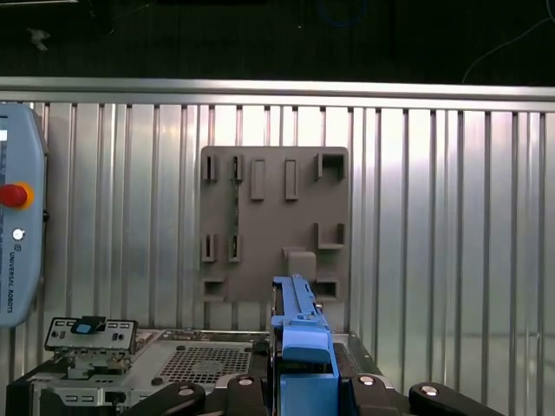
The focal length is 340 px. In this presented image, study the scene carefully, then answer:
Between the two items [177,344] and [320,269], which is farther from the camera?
[320,269]

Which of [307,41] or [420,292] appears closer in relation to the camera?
[420,292]

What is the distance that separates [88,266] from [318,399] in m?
0.46

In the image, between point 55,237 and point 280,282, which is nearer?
point 280,282

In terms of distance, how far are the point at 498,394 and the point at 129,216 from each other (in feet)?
1.92

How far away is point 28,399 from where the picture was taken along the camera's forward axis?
0.32 m

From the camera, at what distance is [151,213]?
1.598 ft

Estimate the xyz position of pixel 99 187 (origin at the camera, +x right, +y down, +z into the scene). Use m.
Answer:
(-0.255, -0.035, 0.488)

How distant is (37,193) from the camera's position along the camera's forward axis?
444mm

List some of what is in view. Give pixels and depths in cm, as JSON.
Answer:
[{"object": "teach pendant", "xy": [16, 225], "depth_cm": 44.3}]

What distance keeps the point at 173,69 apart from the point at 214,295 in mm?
1126

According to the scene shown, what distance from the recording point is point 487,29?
131.1 centimetres

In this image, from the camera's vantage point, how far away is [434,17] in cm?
130.9

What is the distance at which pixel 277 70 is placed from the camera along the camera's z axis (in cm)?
130.5

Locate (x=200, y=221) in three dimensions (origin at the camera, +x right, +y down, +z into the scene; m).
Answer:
(-0.107, 0.013, 0.479)

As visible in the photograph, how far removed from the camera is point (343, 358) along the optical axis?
0.446ft

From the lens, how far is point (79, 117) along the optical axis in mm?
487

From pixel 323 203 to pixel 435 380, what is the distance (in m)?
0.30
